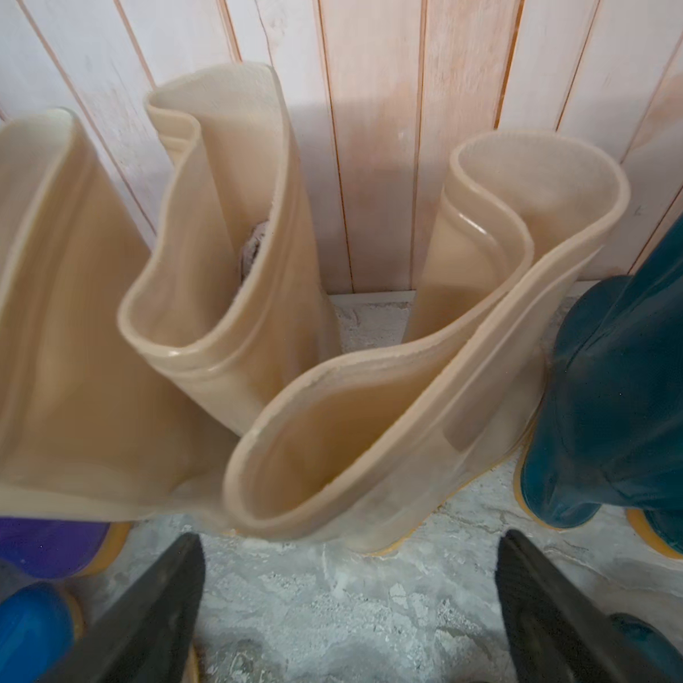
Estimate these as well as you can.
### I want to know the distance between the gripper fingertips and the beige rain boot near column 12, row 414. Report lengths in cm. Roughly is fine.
Approx. 11 cm

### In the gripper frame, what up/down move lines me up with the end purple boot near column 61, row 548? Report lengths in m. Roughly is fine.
Down: 0.16 m

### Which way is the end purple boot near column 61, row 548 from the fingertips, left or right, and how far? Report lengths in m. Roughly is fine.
Left: 0.21 m

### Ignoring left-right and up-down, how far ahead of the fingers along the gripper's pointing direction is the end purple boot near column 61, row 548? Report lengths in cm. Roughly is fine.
Approx. 12 cm

